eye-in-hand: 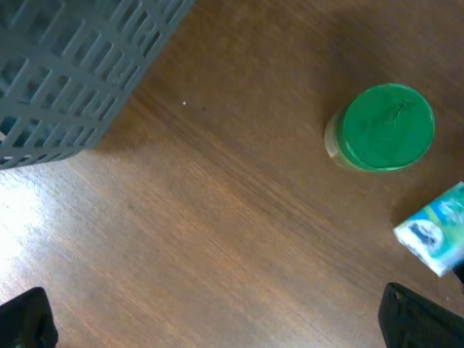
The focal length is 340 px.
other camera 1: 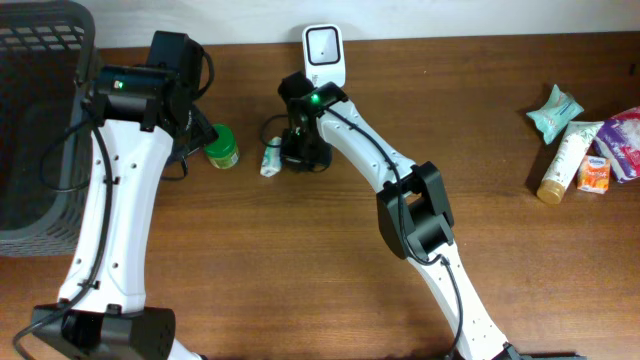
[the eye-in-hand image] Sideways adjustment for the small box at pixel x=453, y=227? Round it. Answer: right by 20 cm
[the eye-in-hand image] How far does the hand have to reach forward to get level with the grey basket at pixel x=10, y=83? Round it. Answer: 12 cm
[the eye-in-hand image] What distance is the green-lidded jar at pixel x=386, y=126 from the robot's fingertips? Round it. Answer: 22 cm
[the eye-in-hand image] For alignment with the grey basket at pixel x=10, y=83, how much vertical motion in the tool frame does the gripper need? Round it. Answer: up by 4 cm
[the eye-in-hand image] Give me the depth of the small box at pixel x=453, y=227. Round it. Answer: 29 cm
